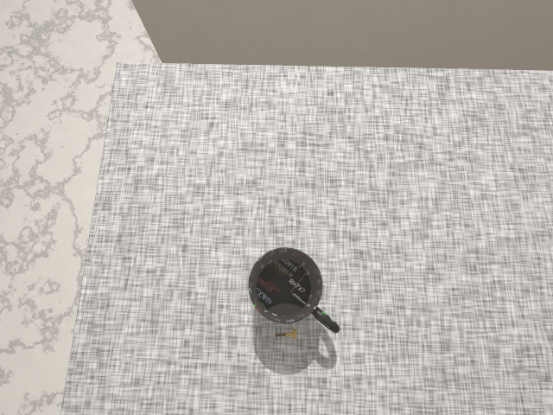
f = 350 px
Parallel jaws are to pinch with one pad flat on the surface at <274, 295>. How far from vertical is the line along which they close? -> 0°
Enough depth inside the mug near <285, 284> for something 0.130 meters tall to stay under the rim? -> no
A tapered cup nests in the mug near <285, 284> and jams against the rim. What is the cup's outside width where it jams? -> 0.077 meters
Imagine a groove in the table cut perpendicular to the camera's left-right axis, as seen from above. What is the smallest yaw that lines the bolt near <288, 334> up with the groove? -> 87°
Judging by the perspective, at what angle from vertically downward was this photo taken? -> 15°
